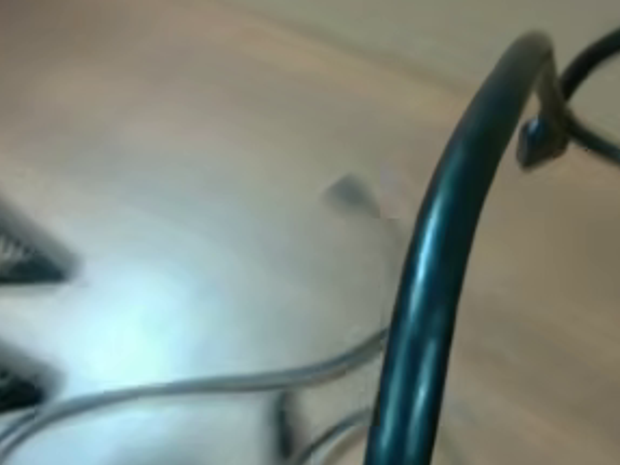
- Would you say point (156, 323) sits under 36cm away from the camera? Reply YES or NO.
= NO
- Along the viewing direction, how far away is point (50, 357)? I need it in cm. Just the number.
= 50.8
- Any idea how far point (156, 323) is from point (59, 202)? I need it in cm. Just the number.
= 16.3
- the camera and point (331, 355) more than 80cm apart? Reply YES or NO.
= NO
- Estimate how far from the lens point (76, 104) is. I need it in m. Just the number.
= 0.690
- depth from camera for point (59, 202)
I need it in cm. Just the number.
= 60.9
